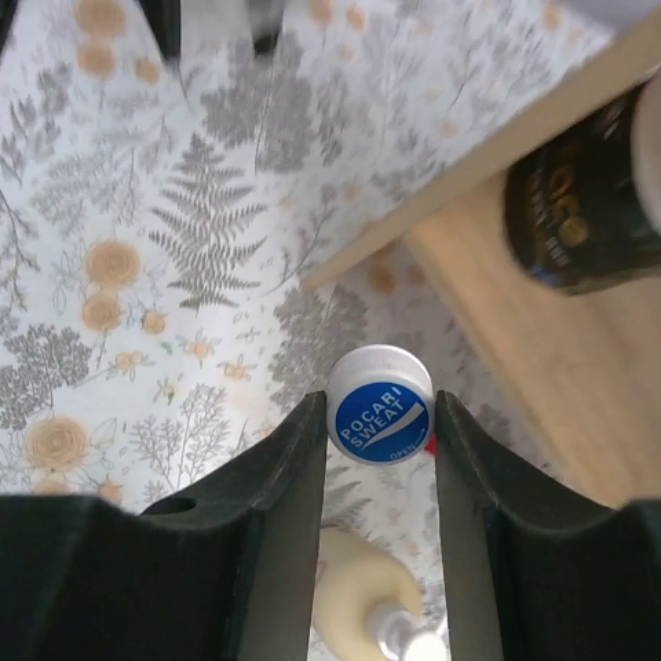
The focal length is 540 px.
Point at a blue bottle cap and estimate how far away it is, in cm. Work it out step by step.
Pixel: (379, 406)
Endpoints: (380, 344), (380, 464)
Span in pixels = 464 - 344 = 120 px
Physical span ≈ 3.2 cm
Distance = focal length · physical span / span in pixels = 540 · 3.2 / 120 = 14.4 cm
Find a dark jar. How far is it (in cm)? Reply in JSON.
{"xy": [607, 193], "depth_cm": 25.9}
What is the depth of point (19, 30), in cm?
42.9
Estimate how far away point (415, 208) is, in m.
0.29
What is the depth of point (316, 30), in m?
0.54
